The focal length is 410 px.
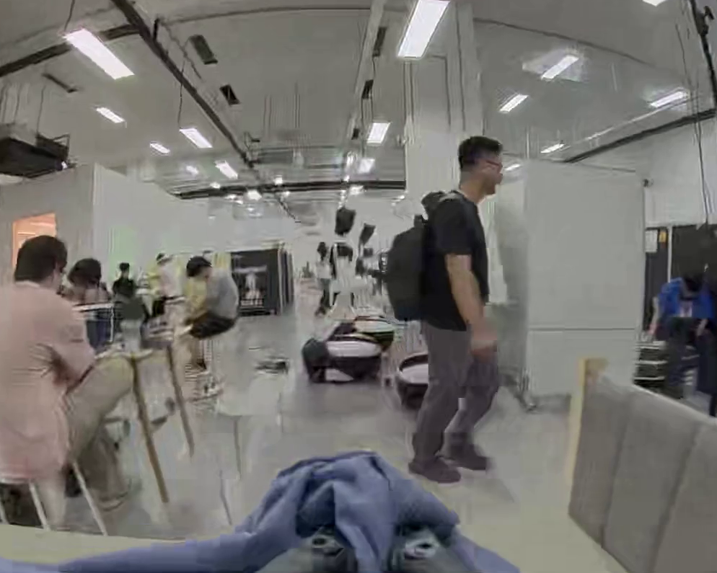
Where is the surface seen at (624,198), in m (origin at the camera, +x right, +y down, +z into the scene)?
(1.942, -0.711, 2.599)

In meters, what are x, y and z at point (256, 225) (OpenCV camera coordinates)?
(-1.798, -1.091, 7.121)

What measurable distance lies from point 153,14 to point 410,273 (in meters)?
3.095

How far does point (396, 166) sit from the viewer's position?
7095mm

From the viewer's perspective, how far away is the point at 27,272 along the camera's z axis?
1.190m

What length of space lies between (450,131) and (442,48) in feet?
4.162

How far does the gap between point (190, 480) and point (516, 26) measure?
22.697 feet

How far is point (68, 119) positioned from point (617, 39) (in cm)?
885.3

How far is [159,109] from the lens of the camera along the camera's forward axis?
20.418ft

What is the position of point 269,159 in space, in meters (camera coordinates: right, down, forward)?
(-1.676, -2.411, 7.472)

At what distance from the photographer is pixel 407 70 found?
540.4 cm

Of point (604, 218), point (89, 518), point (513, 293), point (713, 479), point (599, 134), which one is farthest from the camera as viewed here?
point (599, 134)

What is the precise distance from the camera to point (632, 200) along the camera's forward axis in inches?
102.10

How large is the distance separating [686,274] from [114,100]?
323.38 inches

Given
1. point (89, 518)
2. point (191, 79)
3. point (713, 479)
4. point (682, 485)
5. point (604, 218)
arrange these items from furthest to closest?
point (191, 79) > point (604, 218) > point (89, 518) > point (682, 485) > point (713, 479)

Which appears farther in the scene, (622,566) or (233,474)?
(233,474)

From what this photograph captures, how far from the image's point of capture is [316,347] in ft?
11.778

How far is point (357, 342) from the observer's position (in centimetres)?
365.9

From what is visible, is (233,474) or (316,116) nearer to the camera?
(233,474)

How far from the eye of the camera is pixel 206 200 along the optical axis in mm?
7087

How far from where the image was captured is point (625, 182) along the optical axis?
2.589m

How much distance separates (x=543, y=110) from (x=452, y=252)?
238.41 inches

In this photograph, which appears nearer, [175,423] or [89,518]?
[89,518]
